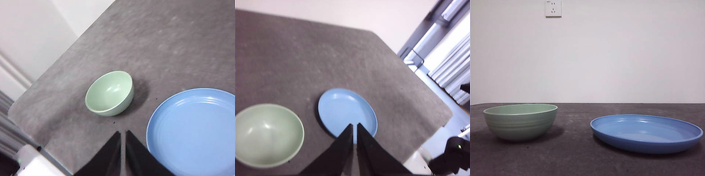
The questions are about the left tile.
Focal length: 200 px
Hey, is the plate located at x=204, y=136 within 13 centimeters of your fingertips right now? Nope.
